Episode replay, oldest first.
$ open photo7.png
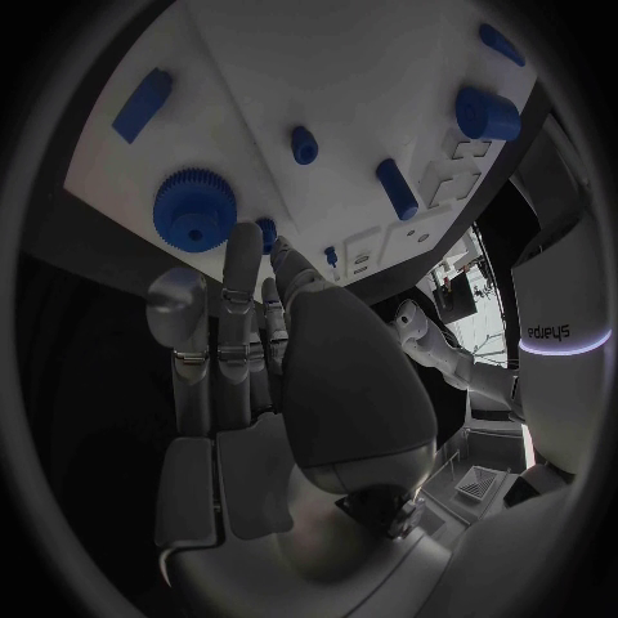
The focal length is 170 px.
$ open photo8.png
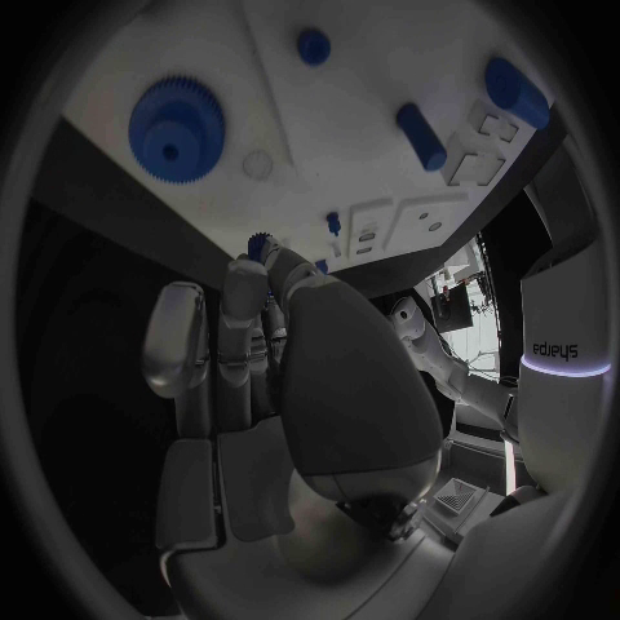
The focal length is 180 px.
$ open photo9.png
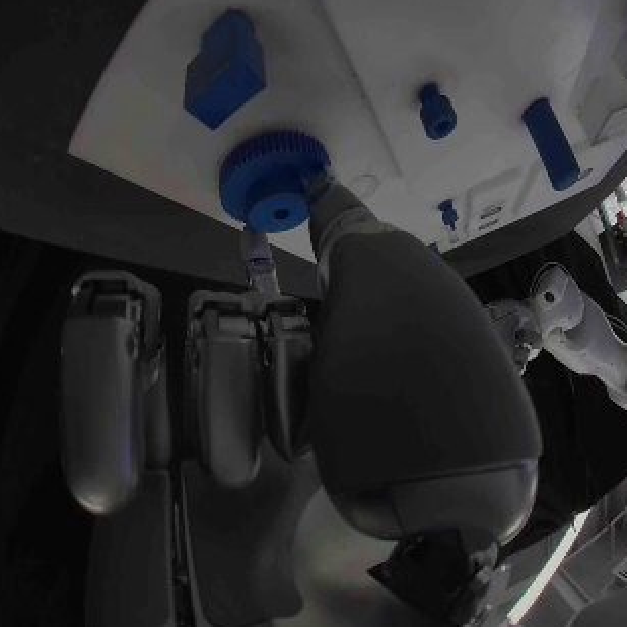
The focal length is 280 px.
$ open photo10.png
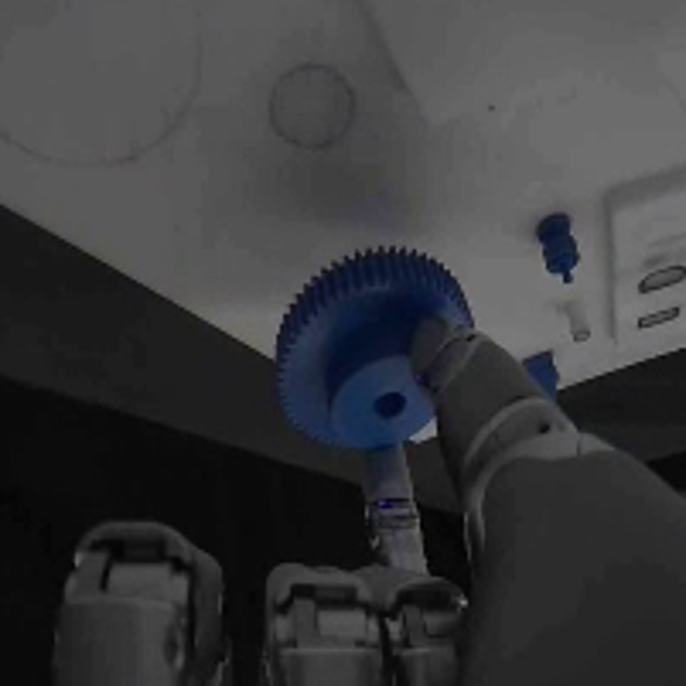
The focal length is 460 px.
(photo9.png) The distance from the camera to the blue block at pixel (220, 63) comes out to 5.7 centimetres.
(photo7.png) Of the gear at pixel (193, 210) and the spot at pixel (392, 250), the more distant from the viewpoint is the spot at pixel (392, 250).
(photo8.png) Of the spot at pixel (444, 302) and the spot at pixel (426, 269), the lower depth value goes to the spot at pixel (426, 269).
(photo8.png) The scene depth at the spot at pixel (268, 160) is 11.3 centimetres.
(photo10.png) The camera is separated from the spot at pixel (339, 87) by 12.7 centimetres.
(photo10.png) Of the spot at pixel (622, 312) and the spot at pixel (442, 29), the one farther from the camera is the spot at pixel (622, 312).
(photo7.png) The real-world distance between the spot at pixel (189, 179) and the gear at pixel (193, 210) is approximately 1.6 centimetres.
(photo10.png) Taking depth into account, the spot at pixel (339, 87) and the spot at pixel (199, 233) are 6.5 centimetres apart.
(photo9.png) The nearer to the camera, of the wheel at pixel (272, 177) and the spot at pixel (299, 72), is the spot at pixel (299, 72).
